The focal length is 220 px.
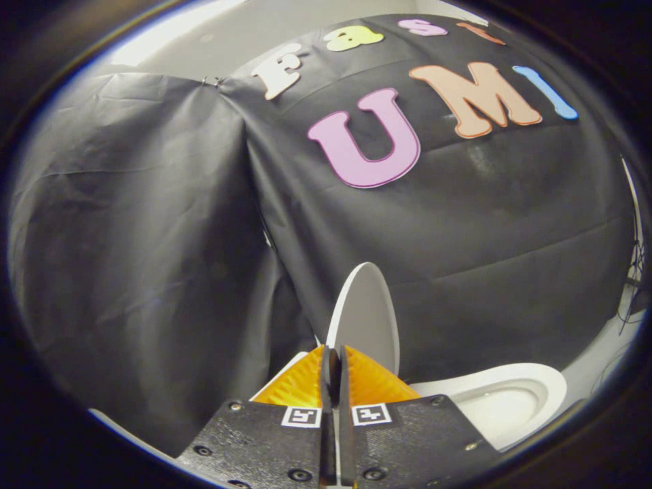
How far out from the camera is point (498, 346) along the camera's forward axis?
0.396 meters

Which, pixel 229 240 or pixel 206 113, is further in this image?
pixel 206 113

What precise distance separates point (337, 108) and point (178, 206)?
55.6 cm

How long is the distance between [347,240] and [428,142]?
1.213 feet

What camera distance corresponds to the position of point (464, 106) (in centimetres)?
36.7

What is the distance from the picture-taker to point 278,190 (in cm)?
65.2

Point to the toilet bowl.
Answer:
(496, 401)

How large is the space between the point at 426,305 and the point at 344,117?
64.7 cm

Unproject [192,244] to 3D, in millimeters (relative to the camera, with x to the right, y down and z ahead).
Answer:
(-303, -1, 429)

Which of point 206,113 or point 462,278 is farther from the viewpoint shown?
point 206,113

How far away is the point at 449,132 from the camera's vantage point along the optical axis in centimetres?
41.5

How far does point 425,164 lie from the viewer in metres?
0.463

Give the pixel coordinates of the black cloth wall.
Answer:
[170,238]

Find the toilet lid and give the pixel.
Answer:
(366,320)

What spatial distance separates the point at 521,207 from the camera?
0.361 m

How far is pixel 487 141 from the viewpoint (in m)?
0.371

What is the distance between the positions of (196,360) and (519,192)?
0.824 metres

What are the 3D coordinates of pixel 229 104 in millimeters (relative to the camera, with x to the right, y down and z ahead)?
(-484, -783, 771)

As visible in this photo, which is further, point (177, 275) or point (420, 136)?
point (420, 136)

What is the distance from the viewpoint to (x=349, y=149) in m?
0.553
